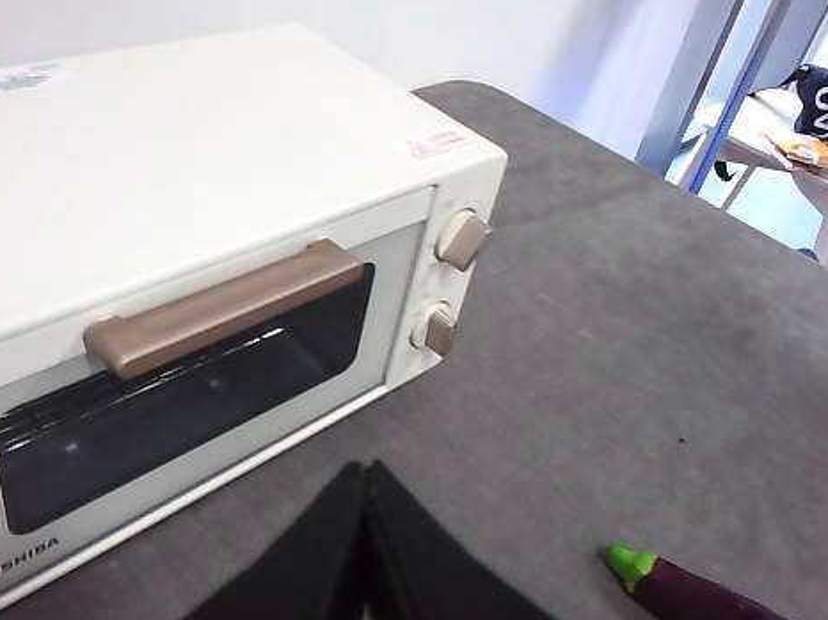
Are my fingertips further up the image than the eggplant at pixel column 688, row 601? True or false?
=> true
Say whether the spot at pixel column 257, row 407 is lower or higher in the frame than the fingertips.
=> higher
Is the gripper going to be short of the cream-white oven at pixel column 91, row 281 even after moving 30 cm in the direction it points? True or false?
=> false
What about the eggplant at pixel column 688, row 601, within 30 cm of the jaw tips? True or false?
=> false
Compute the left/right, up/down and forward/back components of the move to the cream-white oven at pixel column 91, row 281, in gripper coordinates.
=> left by 0.113 m, down by 0.029 m, forward by 0.214 m
